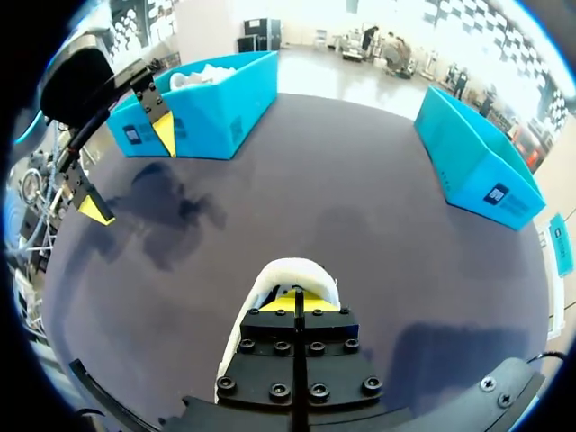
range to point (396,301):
7.7 inches
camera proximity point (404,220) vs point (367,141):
Point (404,220)
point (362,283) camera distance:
8.2 inches
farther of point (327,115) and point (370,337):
Point (327,115)
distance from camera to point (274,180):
11.1 inches
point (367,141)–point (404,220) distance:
7.5 inches
